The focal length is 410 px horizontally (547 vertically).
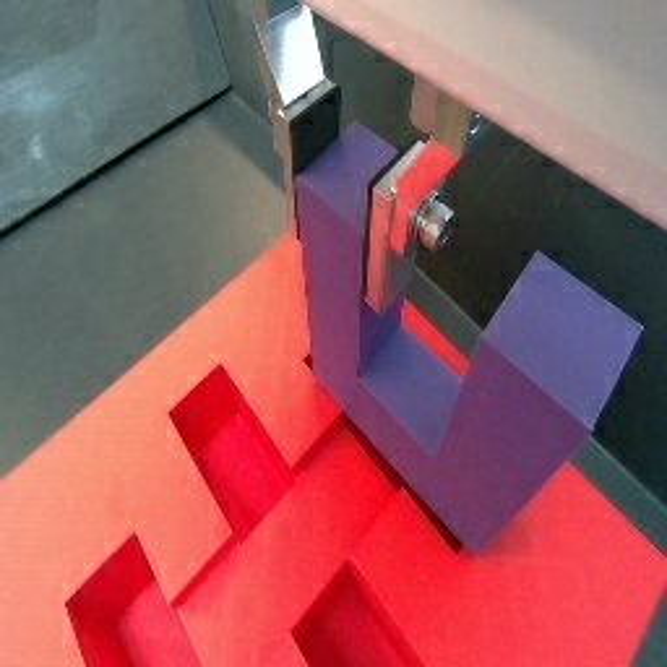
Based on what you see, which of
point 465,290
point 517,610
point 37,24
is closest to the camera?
point 517,610

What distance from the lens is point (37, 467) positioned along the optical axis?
20.1 cm

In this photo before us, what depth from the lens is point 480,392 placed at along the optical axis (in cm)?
11.9

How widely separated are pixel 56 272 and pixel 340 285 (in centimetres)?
29.2

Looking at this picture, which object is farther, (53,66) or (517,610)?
(53,66)

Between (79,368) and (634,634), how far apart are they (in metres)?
0.333

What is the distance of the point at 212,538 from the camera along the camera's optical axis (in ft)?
0.600

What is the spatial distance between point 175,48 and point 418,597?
1.401 feet

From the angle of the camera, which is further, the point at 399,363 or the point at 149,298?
the point at 149,298

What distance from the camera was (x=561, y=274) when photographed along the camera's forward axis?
115 millimetres

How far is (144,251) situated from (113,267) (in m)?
0.026

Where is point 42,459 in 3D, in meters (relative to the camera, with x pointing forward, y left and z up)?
(0.203, 0.143, -0.048)

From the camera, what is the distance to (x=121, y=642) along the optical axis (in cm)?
20.2

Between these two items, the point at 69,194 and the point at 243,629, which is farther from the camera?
the point at 69,194

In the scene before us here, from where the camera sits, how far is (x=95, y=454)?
0.203 metres

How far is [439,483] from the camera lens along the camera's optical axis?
17.0 cm

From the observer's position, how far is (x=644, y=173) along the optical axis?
59 mm

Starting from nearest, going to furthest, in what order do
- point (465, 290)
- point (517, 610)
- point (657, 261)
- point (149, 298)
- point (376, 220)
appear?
point (376, 220), point (517, 610), point (657, 261), point (465, 290), point (149, 298)

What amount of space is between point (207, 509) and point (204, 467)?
0.056 metres

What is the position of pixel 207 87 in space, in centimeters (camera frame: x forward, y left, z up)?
(42.0, 12.4, 19.2)

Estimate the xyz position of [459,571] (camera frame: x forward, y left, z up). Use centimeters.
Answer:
(17.2, -5.7, -7.6)

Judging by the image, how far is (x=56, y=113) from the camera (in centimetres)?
36.5

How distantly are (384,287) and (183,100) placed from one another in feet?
1.187
